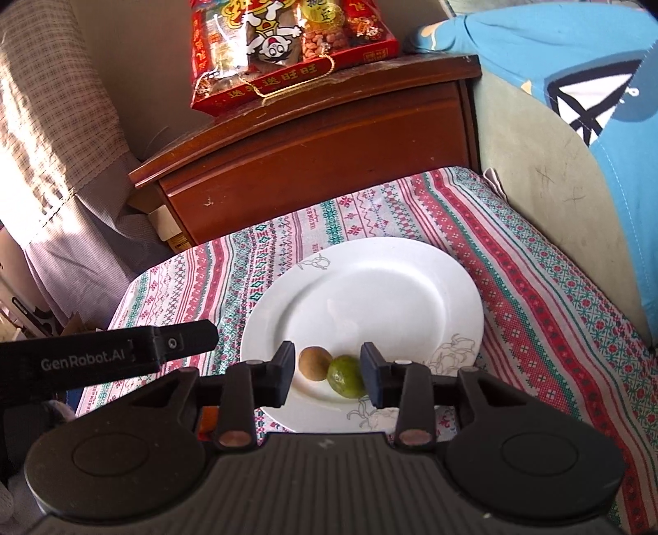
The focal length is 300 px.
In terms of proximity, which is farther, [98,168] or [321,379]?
[98,168]

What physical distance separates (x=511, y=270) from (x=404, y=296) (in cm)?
10.0

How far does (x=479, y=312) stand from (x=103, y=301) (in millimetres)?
704

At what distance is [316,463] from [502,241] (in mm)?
280

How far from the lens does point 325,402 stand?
0.671 feet

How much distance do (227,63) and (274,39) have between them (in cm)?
9.9

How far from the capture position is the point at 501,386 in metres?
0.07

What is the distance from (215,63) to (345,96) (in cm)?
32.7

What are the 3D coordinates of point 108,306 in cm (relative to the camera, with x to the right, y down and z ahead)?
(-48.9, 6.8, 56.6)

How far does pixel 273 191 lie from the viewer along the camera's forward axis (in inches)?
15.80

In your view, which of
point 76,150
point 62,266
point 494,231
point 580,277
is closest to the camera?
point 580,277

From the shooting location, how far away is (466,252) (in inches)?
10.80

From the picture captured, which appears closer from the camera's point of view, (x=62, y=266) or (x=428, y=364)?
(x=428, y=364)

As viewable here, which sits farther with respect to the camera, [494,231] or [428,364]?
[494,231]

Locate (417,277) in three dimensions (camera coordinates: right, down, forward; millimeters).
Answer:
(83, 1, 266)

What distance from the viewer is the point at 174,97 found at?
2.115 ft

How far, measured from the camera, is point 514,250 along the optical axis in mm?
243

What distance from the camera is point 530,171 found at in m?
0.25

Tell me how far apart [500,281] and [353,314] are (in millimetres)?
132

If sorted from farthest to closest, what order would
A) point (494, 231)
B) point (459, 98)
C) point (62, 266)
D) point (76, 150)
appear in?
point (62, 266) → point (76, 150) → point (459, 98) → point (494, 231)

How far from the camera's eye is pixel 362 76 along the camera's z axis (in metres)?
0.29

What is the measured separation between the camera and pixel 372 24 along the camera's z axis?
0.38 m

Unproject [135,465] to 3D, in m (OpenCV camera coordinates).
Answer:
(-0.036, 0.036, 0.042)
